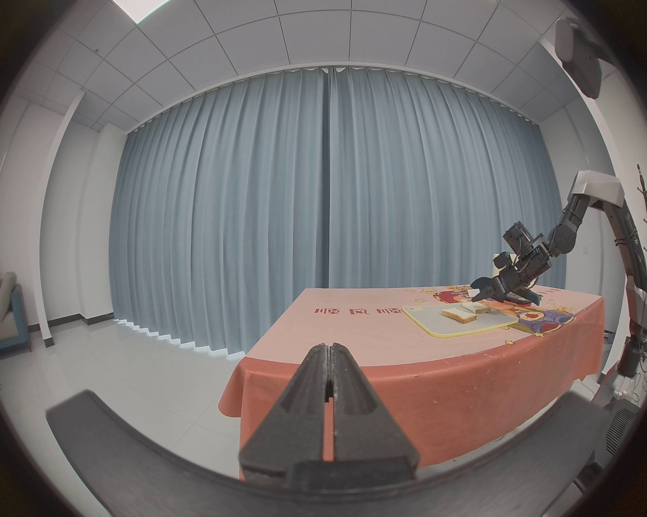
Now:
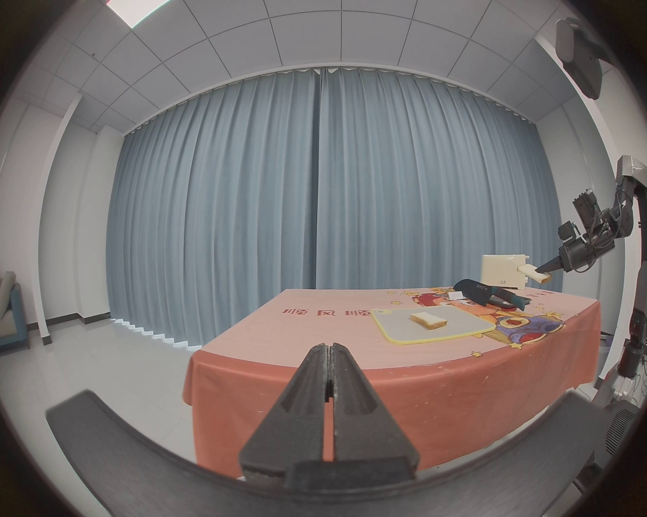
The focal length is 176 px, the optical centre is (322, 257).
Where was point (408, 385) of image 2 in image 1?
[463, 371]
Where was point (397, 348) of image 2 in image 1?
[442, 341]
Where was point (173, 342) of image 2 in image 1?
[179, 343]
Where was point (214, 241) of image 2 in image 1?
[223, 240]
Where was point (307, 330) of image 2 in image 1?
[349, 329]
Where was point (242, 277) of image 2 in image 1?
[253, 277]
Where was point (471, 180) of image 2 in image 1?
[478, 180]
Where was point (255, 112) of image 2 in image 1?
[263, 110]
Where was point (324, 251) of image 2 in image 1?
[337, 250]
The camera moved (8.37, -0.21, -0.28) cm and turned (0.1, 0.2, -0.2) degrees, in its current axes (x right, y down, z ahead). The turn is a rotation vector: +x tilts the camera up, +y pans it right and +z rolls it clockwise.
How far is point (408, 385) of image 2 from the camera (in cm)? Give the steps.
In image 1: (463, 371)
Lens distortion: too large to triangulate
Estimated depth ≈ 17.6 cm
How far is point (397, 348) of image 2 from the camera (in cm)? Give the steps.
In image 1: (442, 341)
Lens distortion: too large to triangulate
Estimated depth ≈ 25.4 cm
